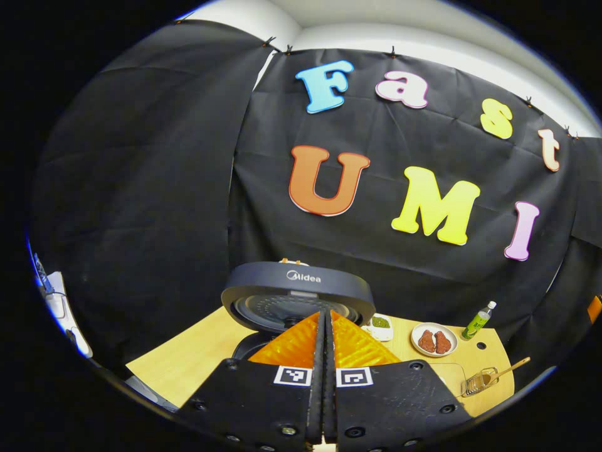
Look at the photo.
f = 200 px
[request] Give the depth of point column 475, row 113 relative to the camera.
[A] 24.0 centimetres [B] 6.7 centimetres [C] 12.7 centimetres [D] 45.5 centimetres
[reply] D
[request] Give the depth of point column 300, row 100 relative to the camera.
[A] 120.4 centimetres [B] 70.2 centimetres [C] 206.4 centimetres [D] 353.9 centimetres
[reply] B
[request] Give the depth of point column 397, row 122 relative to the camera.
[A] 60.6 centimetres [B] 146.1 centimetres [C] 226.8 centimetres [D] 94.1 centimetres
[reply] A
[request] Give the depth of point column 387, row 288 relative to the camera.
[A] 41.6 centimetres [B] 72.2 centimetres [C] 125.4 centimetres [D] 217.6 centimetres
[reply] B
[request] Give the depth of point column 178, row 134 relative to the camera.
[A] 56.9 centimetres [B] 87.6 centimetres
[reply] A
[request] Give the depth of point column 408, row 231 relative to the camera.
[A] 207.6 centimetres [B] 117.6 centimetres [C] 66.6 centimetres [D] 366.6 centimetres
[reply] C
